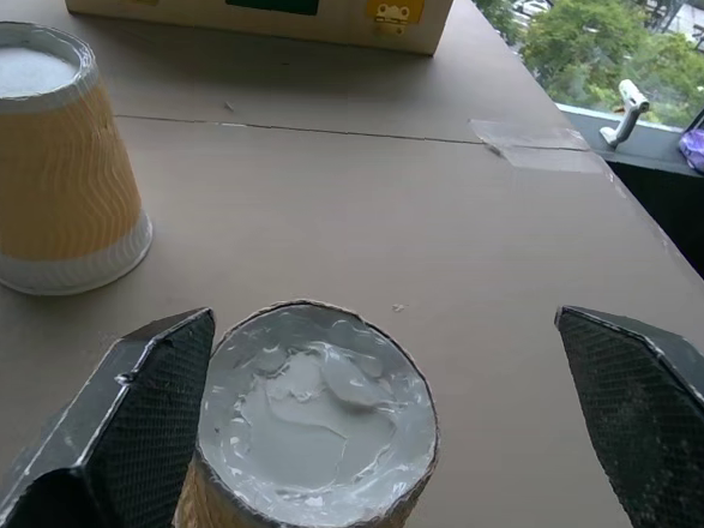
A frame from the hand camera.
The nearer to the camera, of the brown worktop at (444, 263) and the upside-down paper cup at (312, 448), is the upside-down paper cup.
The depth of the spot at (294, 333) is 11.9 cm.
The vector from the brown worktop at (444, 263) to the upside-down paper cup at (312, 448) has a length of 16.5 cm.
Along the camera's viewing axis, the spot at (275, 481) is 9.6 cm out.
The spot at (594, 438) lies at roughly 8.9 cm from the camera.
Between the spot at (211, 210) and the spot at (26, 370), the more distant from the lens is the spot at (211, 210).
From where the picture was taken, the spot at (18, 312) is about 18.8 cm away.
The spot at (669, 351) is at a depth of 7.2 cm.
